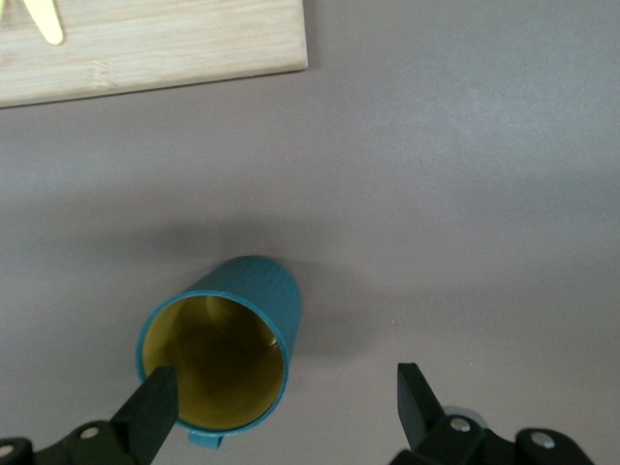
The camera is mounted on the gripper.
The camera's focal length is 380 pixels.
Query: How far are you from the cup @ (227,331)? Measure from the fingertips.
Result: I'd put it at 133 millimetres.
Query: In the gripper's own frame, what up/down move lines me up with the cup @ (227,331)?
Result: Go 28 millimetres down.
